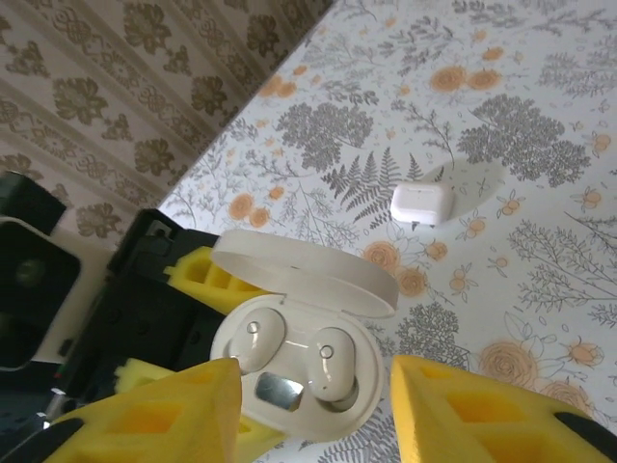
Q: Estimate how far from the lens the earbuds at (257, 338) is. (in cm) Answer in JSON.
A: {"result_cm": 12.1}
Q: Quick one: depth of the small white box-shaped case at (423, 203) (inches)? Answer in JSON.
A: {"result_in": 14.6}
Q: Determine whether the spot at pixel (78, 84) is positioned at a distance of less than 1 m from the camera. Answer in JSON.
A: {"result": true}
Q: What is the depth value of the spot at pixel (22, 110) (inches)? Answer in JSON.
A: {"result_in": 19.4}
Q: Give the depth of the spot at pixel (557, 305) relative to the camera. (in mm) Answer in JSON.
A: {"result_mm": 300}
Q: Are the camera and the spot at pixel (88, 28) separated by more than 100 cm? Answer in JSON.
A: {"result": false}
